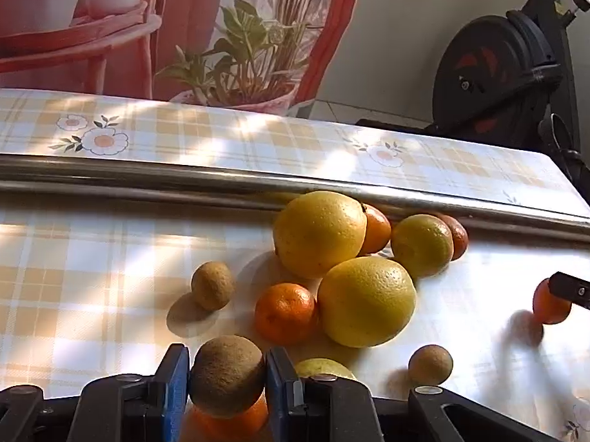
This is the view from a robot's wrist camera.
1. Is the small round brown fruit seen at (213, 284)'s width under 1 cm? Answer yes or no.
No.
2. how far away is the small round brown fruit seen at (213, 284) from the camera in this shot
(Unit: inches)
10.8
